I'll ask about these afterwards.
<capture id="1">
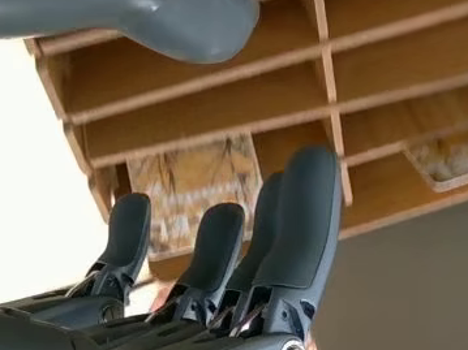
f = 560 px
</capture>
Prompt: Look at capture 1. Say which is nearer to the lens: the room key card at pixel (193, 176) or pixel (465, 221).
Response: The room key card at pixel (193, 176)

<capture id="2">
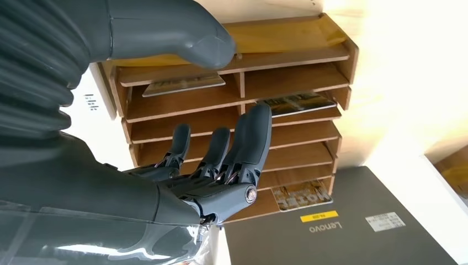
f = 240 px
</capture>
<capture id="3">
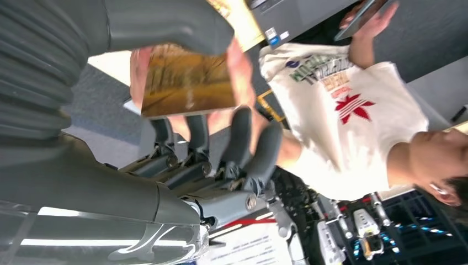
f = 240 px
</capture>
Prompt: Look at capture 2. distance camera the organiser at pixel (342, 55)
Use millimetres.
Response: 200 mm

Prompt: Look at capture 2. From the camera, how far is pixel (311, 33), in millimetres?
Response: 220 mm

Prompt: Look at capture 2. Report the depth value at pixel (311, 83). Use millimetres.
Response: 215 mm

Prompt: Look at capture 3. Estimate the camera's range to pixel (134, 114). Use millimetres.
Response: 1773 mm

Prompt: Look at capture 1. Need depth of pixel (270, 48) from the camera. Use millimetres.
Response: 212 mm

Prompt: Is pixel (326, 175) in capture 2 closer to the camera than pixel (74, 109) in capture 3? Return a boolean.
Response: True

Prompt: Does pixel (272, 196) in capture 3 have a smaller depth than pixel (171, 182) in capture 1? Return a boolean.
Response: False

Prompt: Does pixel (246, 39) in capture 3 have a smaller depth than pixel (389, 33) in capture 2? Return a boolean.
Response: False

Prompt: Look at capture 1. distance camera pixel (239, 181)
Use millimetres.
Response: 234 mm

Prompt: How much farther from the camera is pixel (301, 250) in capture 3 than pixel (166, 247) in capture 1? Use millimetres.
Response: 1360 mm

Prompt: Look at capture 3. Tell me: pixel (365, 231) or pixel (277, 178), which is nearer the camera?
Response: Pixel (277, 178)

